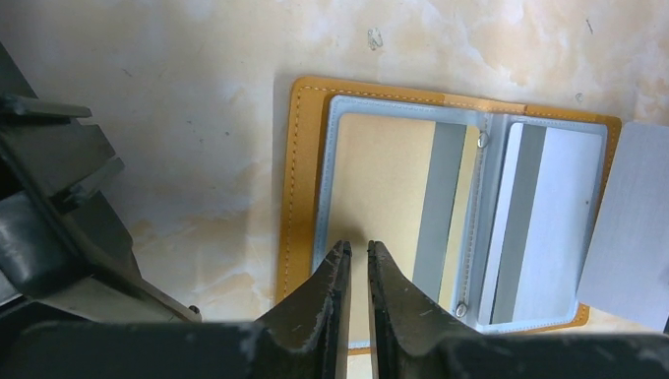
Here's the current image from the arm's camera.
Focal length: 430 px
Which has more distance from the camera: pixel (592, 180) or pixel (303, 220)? pixel (592, 180)
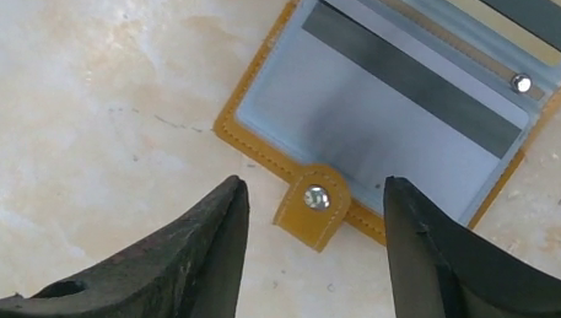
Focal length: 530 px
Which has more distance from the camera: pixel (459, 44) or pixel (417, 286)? pixel (459, 44)
